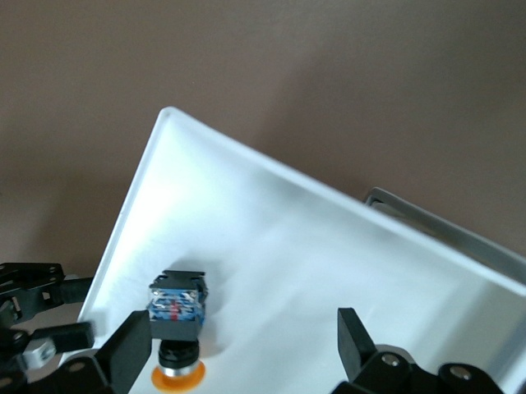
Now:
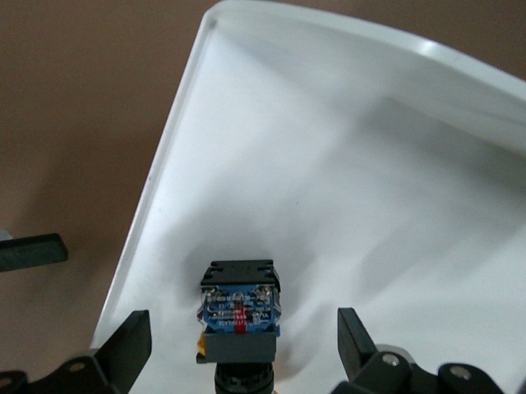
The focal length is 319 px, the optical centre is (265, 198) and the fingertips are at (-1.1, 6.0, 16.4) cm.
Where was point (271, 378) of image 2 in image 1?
[196, 353]
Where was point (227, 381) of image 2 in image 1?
[164, 351]
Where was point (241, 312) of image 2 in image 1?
[174, 307]
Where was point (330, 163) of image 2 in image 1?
[249, 212]
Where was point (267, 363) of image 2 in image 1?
[193, 342]
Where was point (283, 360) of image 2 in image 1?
[211, 342]
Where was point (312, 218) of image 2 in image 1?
[234, 246]
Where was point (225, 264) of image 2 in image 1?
[171, 273]
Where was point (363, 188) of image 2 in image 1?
[270, 229]
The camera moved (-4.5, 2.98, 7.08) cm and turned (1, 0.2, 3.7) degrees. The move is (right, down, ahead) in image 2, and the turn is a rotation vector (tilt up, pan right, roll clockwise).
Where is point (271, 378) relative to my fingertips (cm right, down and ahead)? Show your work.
Match in image 1: (196, 353)
Lens distortion: small
Corrected for the turn = (196, 353) rotated by (-1, -0.2, -3.7) degrees = (205, 364)
Disparity in x = 205 - 271 = -66 px
Pixels from centre = 205 - 265 = -60 px
Depth = (focal length * move right - pixels from centre * move ahead) / disparity = (319 * (-4.5) - (-60) * 7.08) / (-66) = (-1435.5 - (-424.8)) / (-66) = -1010.7 / (-66) = 15.3 cm
Right of the camera ~ 0.3 cm
Down from the camera ~ 8.8 cm
Offset = (right, down, depth) - fingertips = (0.3, 8.8, 15.3) - (-1.1, 6.0, 16.4) = (1.4, 2.8, -1.1) cm
Between the fingers? no
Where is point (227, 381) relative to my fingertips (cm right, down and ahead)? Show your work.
Match in image 1: (164, 351)
Lens distortion: small
Corrected for the turn = (164, 351) rotated by (-1, -0.2, -3.7) degrees = (172, 364)
Disparity in x = 172 - 227 = -55 px
Pixels from centre = 172 - 265 = -93 px
Depth = (focal length * move right - pixels from centre * move ahead) / disparity = (319 * (-4.5) - (-93) * 7.08) / (-55) = (-1435.5 - (-658.44)) / (-55) = -777.06 / (-55) = 14.1 cm
Right of the camera = (x - centre x) * depth / focal length = (227 - 265) * 14.1 / 319 = -1.7 cm
Down from the camera = (y - centre y) * depth / focal length = (381 - 198) * 14.1 / 319 = 8.1 cm
Offset = (right, down, depth) - fingertips = (-1.7, 8.1, 14.1) - (-1.1, 6.0, 16.4) = (-0.6, 2.1, -2.3) cm
Between the fingers? no
